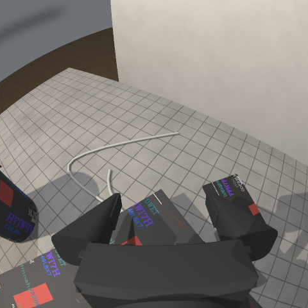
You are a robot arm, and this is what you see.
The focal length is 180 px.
Is the camera more than 40 cm away from pixel (289, 217)? True or false? false
If you stretched a string from pixel (275, 140) straight to pixel (294, 27), how long would it be? 32 cm
Are the camera and pixel (275, 140) separated by more than 100 cm? True or false? false
What's the camera depth reading for pixel (245, 31)? 30 cm
For this image, is the camera closer to pixel (242, 117) or not, when compared with pixel (294, 27)? True or false? false
How far is it from pixel (242, 117) over to pixel (289, 217)? 35 cm
For this image, determine the depth of pixel (94, 131). 28 cm
